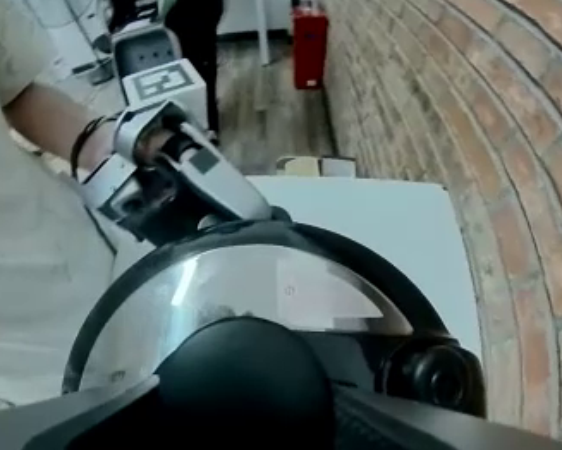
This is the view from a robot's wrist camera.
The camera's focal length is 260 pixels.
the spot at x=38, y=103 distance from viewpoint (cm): 22.5
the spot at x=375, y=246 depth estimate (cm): 39.3
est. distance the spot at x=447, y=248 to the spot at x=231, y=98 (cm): 185.3
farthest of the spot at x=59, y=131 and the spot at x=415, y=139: spot at x=415, y=139
